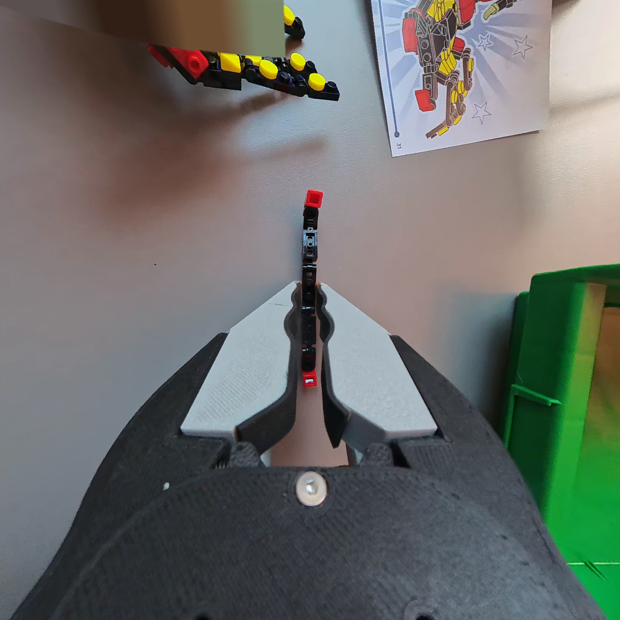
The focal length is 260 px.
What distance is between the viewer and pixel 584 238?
0.172 metres

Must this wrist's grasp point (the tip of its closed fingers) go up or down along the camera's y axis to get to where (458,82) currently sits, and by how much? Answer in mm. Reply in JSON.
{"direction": "up", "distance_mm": 121}

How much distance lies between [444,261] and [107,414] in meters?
0.220

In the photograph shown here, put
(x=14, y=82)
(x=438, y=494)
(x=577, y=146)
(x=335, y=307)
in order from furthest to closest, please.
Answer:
(x=577, y=146), (x=14, y=82), (x=335, y=307), (x=438, y=494)

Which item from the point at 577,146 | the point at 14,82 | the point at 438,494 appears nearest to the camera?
the point at 438,494

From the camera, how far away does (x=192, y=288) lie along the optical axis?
0.490ft

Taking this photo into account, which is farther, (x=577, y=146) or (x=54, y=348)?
(x=577, y=146)

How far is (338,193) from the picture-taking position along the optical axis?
15.4cm

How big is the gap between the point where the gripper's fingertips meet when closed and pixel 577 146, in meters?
0.196

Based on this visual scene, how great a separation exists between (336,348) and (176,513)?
0.059 m

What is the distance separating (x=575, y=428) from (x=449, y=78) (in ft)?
0.652

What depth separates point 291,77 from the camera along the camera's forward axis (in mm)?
122

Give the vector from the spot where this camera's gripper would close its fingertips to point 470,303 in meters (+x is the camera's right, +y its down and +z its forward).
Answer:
(0.103, 0.010, 0.014)

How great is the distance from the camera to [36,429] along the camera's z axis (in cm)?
14.5

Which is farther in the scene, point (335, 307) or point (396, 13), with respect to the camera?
point (396, 13)

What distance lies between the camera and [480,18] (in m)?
0.148

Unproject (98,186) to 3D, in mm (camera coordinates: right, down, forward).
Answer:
(-114, -67, 141)

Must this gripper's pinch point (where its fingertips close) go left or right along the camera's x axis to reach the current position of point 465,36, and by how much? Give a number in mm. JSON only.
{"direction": "right", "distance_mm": 90}

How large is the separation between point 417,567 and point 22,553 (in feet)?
0.757

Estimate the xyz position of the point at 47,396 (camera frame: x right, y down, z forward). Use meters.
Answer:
(-0.146, 0.048, 0.144)

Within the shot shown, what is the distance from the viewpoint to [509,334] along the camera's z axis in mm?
171

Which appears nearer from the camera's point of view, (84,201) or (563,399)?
(563,399)

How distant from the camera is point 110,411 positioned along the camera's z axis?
0.487 feet

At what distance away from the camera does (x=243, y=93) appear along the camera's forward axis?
0.145 meters

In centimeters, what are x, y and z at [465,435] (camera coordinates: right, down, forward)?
(3.8, 3.0, 6.3)

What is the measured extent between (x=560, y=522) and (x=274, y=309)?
169 mm

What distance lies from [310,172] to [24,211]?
0.155m
